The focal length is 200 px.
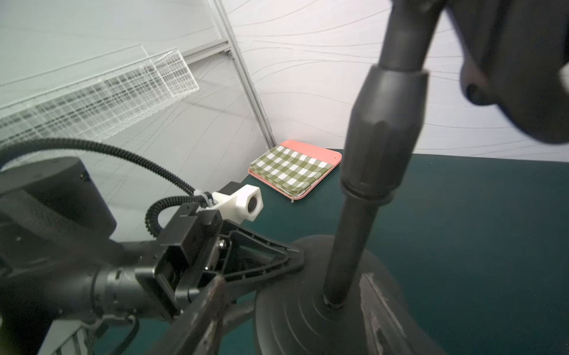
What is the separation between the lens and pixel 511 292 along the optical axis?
279mm

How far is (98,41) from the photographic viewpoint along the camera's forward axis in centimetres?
44.7

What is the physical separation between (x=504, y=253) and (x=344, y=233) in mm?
389

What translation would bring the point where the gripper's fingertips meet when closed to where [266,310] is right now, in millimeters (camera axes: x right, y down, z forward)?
(-17, 43, 52)

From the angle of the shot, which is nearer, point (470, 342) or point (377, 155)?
point (377, 155)

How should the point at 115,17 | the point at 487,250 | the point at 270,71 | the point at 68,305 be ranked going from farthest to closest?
the point at 270,71, the point at 115,17, the point at 487,250, the point at 68,305

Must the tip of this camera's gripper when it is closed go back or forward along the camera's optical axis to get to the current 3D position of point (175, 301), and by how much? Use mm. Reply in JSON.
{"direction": "forward", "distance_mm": 48}

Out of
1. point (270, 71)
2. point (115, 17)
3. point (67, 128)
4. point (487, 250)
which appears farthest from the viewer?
point (270, 71)

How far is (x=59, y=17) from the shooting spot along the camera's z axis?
15.80 inches

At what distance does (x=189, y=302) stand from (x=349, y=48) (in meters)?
0.56

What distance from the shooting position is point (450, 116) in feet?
1.51

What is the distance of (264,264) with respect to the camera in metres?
0.18

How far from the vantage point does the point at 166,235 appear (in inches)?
6.21

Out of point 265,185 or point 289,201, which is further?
point 265,185

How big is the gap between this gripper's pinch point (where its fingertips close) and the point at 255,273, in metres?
0.07

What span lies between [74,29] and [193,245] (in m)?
0.57

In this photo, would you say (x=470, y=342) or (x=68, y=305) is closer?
(x=68, y=305)

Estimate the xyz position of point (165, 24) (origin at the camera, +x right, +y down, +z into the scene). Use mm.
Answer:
(-335, -381, 539)

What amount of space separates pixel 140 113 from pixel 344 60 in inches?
21.05

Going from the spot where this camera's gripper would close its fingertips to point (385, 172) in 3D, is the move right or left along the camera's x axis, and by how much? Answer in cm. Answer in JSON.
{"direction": "right", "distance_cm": 3.6}

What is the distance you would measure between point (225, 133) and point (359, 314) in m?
0.68

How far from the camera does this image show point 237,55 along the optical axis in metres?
0.69

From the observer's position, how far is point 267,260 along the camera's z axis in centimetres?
17.6

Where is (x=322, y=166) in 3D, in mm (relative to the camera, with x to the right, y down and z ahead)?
(106, -22, 613)

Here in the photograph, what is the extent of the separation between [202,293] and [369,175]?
8.2 cm

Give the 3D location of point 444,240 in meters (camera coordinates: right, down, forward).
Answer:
(0.281, 0.112, 0.359)

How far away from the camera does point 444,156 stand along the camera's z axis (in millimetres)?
509
